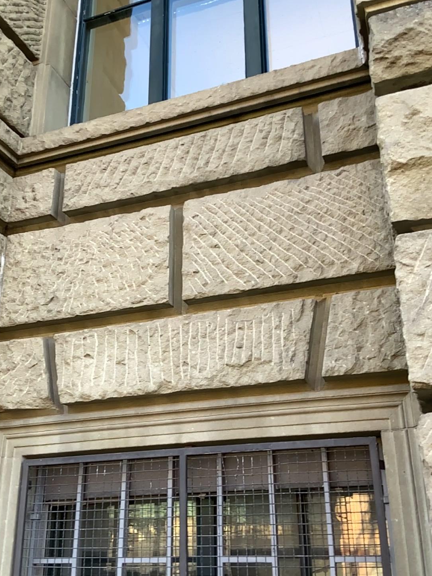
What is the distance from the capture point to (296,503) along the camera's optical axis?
6.94 feet

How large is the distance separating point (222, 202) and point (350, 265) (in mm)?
600

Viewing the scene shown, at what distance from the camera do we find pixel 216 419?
225 cm

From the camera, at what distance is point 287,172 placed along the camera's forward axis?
99.0 inches

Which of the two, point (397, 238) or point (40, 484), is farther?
point (40, 484)

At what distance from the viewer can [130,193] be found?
8.85 feet

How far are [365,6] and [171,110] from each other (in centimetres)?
92

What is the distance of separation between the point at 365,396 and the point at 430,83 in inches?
40.2

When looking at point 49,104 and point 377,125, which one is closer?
point 377,125

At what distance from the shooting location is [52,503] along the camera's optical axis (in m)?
2.49

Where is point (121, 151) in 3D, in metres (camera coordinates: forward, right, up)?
(2.79, -0.42, 0.60)

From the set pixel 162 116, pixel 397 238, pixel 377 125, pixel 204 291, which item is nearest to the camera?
pixel 397 238

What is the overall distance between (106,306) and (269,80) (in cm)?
115

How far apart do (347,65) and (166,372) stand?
1385 mm

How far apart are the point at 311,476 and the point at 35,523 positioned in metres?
1.12

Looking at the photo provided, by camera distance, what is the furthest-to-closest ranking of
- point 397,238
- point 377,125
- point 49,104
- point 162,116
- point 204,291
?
point 49,104 > point 162,116 > point 204,291 > point 377,125 > point 397,238

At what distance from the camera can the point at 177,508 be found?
88.3 inches

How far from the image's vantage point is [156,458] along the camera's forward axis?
240 cm

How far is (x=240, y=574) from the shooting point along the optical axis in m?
2.13

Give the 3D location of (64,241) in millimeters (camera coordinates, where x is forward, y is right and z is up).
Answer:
(2709, -651, 201)

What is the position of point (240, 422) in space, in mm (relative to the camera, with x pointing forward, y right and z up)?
(2220, 86, -476)

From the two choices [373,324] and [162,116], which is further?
[162,116]

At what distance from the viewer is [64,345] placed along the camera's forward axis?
8.31 ft
